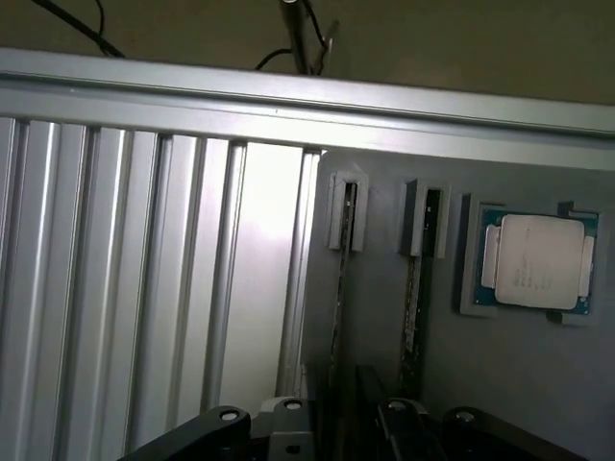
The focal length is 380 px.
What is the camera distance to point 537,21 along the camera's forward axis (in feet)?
3.33

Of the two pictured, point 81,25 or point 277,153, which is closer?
point 277,153

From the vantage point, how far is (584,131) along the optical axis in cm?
19.0

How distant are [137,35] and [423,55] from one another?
2.634 ft

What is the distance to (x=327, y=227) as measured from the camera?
0.604 ft

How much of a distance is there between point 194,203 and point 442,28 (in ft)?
3.54

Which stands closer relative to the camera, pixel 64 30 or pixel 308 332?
pixel 308 332

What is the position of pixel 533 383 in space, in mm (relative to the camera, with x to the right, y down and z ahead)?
(112, 73, 184)

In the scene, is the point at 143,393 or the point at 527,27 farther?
the point at 527,27

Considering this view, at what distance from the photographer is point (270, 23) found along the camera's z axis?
104.7 centimetres

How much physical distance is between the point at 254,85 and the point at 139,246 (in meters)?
0.10

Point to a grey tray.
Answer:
[384,384]

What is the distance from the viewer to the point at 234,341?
0.654ft

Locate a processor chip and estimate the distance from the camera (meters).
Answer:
[538, 261], 0.172 meters

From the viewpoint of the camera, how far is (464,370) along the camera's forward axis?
0.19 m

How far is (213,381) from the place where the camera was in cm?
20.3

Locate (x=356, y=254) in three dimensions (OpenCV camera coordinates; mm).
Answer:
(25, 10, 190)

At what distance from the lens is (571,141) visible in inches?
7.58

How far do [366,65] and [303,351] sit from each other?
1.00 m
